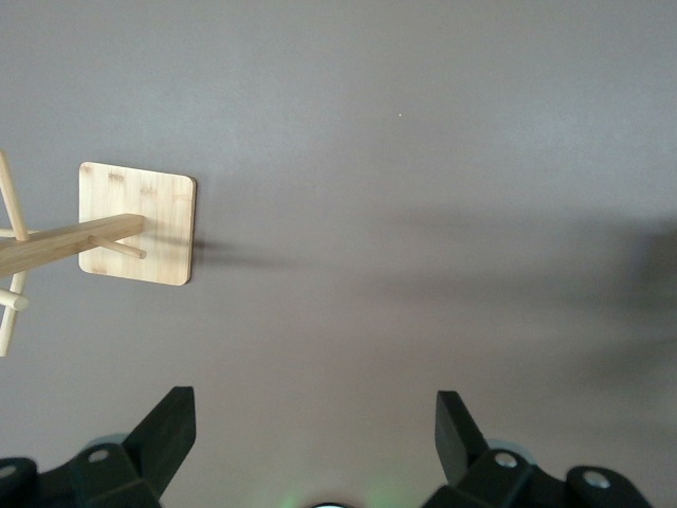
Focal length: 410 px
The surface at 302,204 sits 585 millimeters from the camera.
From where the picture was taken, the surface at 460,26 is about 534 millimeters away.
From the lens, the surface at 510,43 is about 538 millimeters away.
